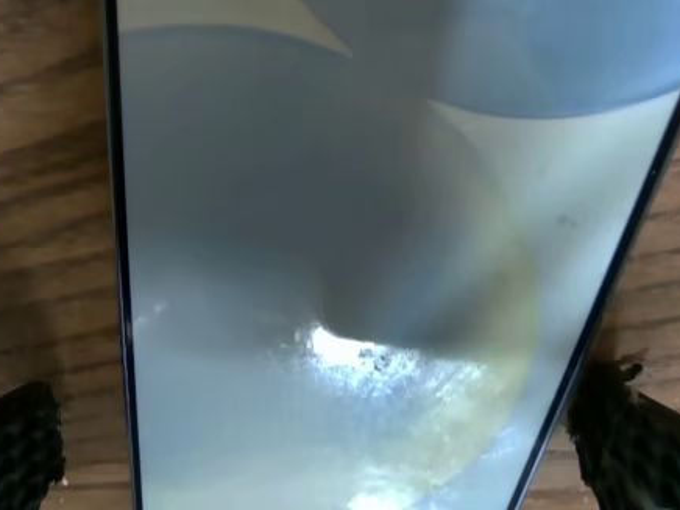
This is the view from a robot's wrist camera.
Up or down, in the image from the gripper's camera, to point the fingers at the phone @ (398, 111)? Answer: up
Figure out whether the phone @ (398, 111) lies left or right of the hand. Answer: right
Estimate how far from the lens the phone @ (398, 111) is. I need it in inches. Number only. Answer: 2.6
